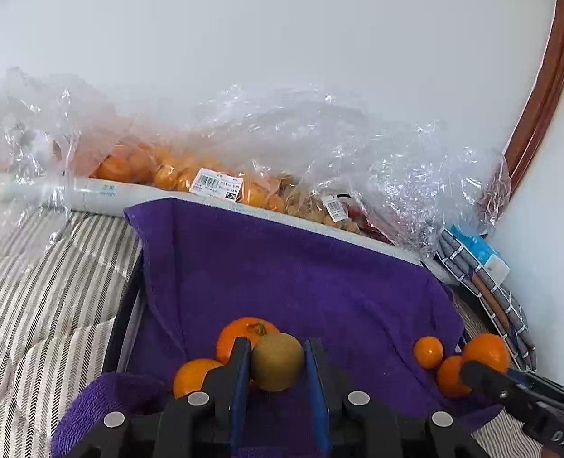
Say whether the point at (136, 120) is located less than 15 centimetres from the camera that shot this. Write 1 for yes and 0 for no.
0
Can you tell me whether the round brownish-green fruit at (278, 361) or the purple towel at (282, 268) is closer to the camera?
the round brownish-green fruit
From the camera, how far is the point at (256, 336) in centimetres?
14.7 centimetres
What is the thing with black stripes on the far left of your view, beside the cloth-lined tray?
Striped quilted fabric
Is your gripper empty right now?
No, a round fruit is between its fingers.
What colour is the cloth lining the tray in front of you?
Purple
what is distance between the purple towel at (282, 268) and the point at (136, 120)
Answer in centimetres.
28.7 centimetres
